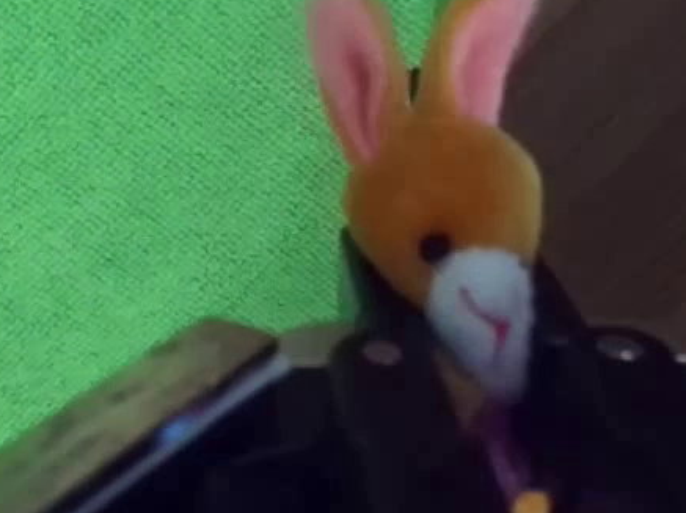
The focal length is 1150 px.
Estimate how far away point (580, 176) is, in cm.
30.4
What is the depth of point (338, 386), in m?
0.120
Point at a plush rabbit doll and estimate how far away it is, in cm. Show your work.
Location: (446, 179)
Edges: (347, 181), (540, 184)
Apparent size = √((540 - 347)² + (184 - 181)²) = 193 px
Actual size ≈ 2.6 cm
Distance = focal length × actual size / apparent size = 1150 × 2.6 / 193 = 15.5 cm
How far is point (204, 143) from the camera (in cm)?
29.0
